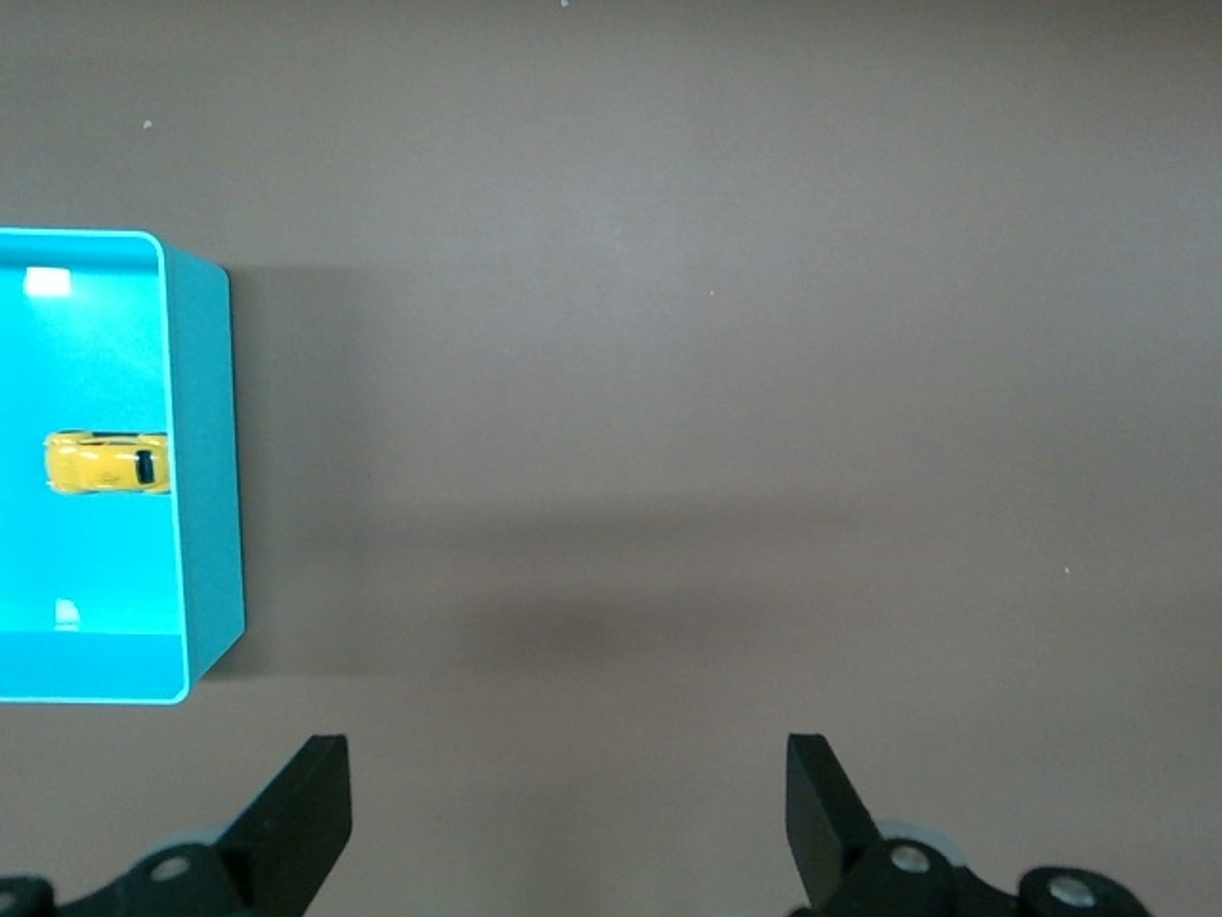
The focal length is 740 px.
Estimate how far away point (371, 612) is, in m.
0.612
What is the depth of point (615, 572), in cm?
60.9
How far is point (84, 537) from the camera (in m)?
0.601
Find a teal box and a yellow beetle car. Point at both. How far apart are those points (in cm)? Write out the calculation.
Teal box: pixel (121, 530), depth ≈ 60.0 cm
Yellow beetle car: pixel (86, 463), depth ≈ 56.5 cm
Gap across the image ≈ 5.5 cm
Depth gap = 60.0 - 56.5 = 3.5 cm
Total distance = √(gap across the image² + depth gap²) = √(5.5² + 3.5²) = 6.5 cm
